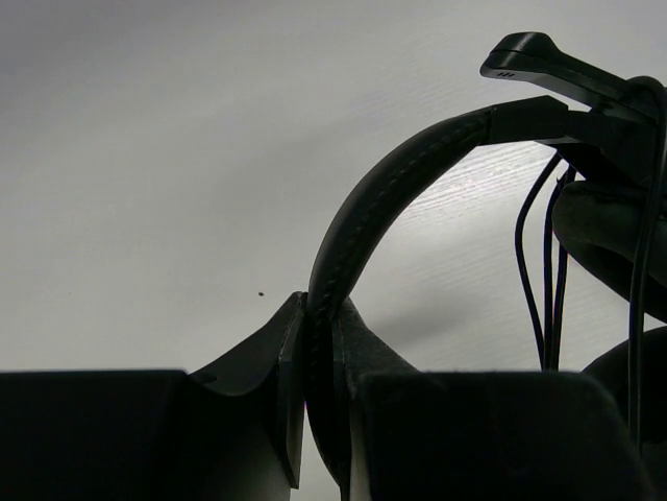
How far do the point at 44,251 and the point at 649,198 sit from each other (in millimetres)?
462

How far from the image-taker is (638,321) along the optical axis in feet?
0.43

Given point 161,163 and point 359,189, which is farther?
point 161,163

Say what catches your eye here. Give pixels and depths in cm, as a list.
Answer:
- earcup (615, 235): 13.1 cm
- thin arched headband (396, 177): 11.5 cm

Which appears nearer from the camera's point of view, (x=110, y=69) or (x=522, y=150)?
(x=522, y=150)

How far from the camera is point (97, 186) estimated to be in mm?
392

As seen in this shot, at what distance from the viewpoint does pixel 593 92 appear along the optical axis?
12.6 centimetres

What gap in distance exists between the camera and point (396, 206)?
116 mm

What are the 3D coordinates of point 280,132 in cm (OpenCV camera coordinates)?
(-5.1, -11.4, 37.5)

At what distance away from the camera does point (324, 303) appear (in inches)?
4.60

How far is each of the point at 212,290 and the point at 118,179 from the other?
0.483 feet

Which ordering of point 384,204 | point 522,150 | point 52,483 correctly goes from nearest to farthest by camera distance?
point 52,483, point 384,204, point 522,150

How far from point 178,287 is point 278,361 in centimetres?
31.1

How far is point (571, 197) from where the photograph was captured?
0.14m

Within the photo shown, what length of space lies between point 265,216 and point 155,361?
0.16 m

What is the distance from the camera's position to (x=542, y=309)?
32.5 centimetres

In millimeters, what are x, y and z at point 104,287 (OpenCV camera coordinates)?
(-215, 29, 376)

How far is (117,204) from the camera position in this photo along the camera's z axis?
0.39m
